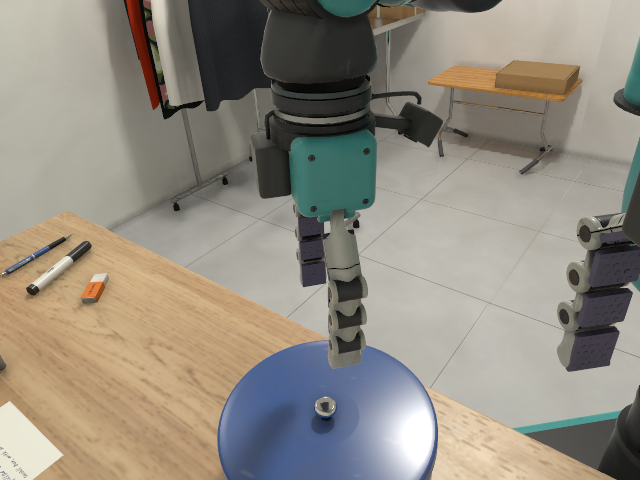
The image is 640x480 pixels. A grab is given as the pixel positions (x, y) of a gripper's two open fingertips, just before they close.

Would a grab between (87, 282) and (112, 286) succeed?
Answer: Yes

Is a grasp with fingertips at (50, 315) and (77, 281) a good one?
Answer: No

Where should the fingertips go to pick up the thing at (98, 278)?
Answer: [[80, 291], [110, 289]]

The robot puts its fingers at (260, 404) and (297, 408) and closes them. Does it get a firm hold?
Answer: No

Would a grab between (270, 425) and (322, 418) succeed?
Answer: No

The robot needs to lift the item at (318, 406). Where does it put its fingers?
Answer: [[303, 416], [349, 412]]

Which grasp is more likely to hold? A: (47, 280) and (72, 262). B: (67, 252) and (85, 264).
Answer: B

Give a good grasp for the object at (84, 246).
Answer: [[59, 259], [83, 265]]

